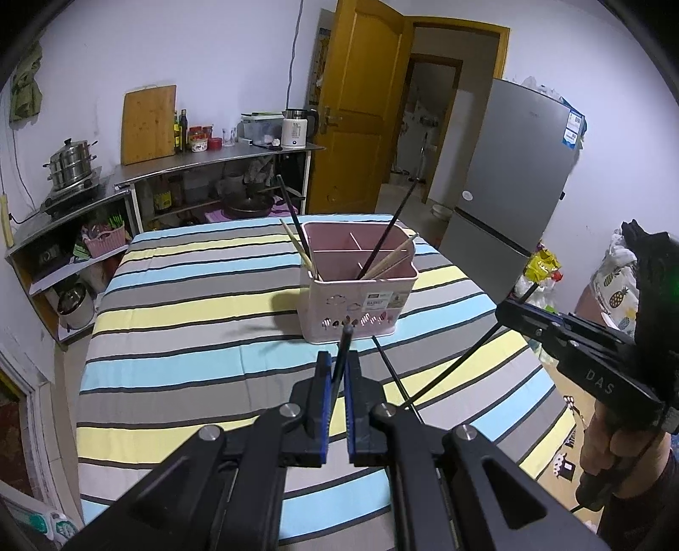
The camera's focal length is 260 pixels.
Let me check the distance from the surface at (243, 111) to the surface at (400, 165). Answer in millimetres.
2800
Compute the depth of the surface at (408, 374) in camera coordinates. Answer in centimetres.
34.3
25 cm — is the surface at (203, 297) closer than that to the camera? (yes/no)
No
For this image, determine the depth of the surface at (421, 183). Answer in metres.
3.616
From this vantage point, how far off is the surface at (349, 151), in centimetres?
169.9
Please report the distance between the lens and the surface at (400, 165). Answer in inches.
138.4
